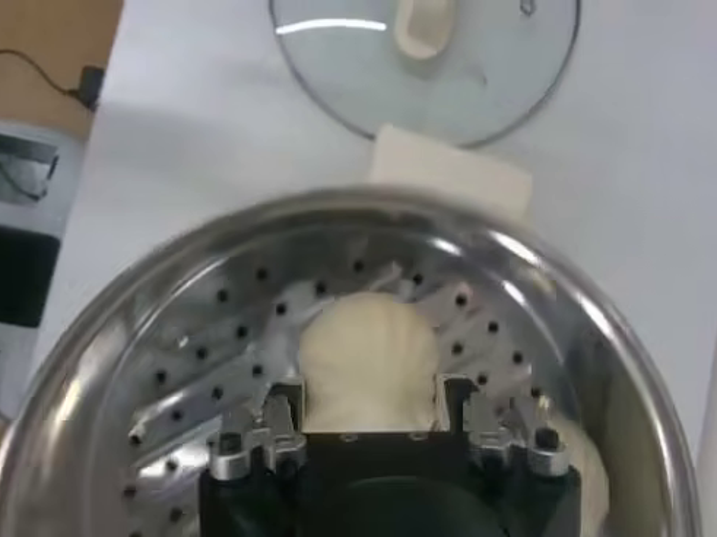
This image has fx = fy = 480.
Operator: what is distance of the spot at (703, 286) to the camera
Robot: 45.2cm
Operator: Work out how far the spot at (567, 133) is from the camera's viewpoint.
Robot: 44.7cm
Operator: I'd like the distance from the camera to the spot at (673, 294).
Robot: 44.9cm
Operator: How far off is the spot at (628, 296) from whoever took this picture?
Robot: 44.5cm
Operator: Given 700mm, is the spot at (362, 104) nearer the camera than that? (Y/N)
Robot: Y
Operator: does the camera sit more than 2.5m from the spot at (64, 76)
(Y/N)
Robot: N
